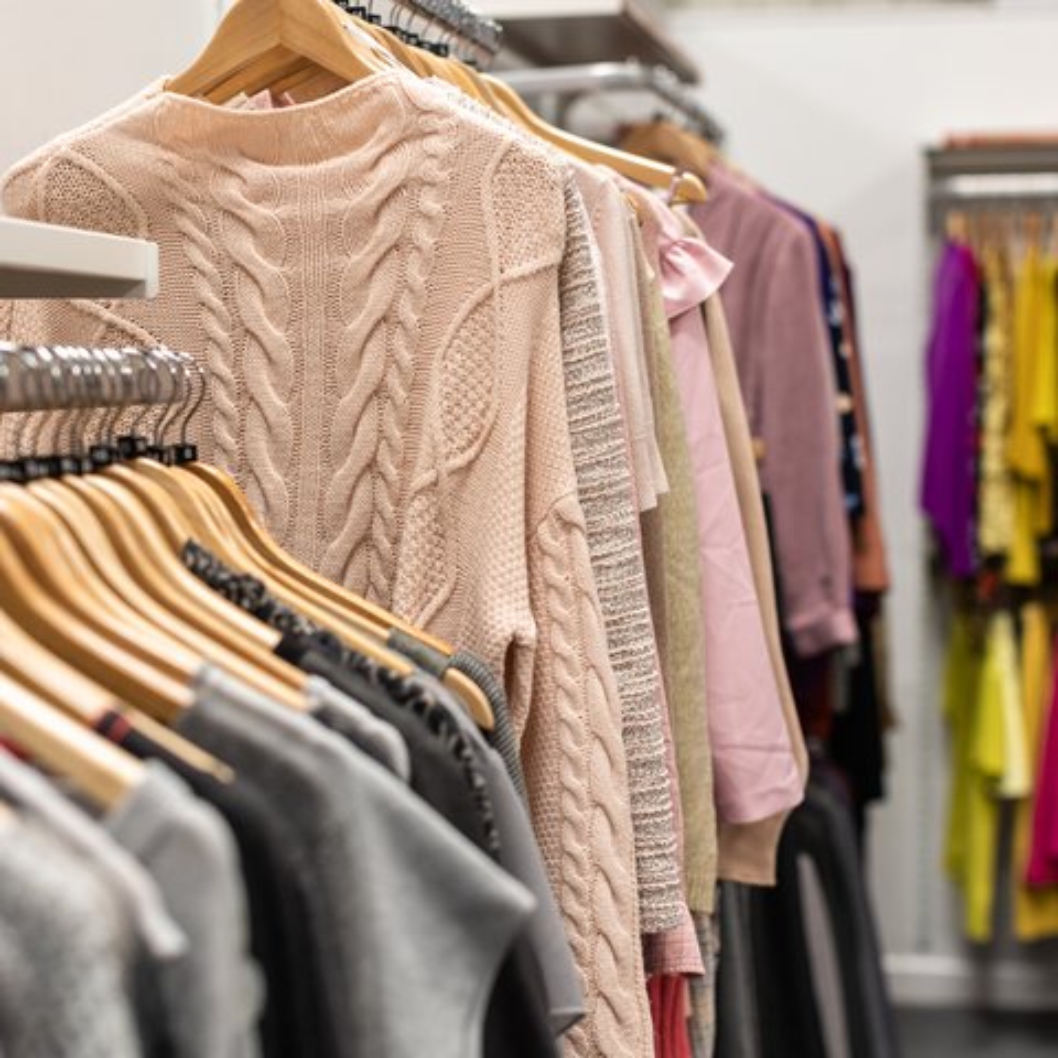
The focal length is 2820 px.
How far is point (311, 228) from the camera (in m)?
1.852
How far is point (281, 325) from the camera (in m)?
1.858
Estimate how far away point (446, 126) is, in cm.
183.7
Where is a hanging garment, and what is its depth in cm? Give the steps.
Location: (613, 512)
Edge pixels: (560, 155), (666, 929)
Apparent size = sqrt((666 - 560)^2 + (929 - 155)^2) = 781 px
Physical size: about 50.8 cm
Distance = focal length * physical size / apparent size = 2820 * 50.8 / 781 = 183.4 cm
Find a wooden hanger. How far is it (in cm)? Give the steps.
Location: (331, 589)
Edge pixels: (181, 468), (494, 717)
Apparent size = sqrt((494 - 181)^2 + (717 - 468)^2) = 400 px
Physical size: about 23.5 cm
Distance = focal length * physical size / apparent size = 2820 * 23.5 / 400 = 165.7 cm
